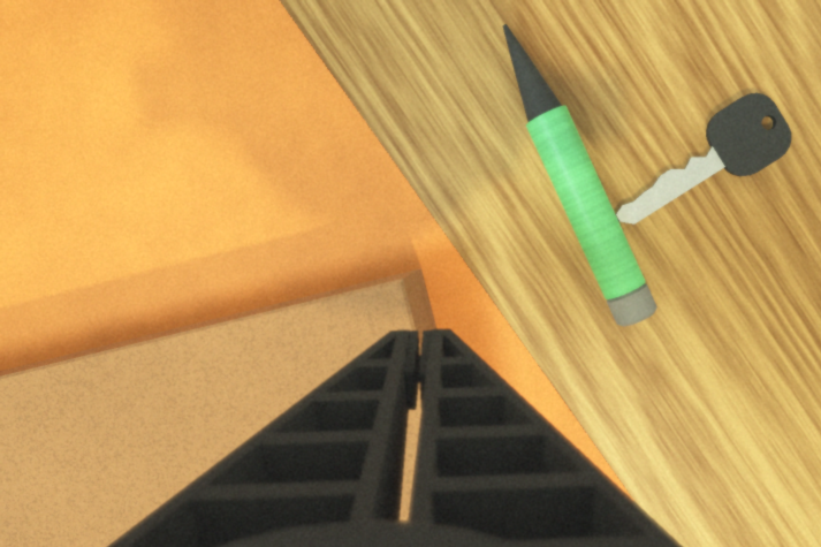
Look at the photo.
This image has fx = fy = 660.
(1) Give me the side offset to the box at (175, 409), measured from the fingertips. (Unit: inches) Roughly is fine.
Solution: About 3 inches left, I think.
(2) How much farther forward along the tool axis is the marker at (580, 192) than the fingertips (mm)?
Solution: Looks like 54 millimetres.
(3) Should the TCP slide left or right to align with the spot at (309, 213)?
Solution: Left.
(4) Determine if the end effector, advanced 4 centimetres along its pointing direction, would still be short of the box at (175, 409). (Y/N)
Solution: N
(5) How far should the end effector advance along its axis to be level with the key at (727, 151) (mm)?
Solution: Roughly 63 millimetres.
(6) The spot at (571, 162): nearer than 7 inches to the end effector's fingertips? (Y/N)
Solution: Y
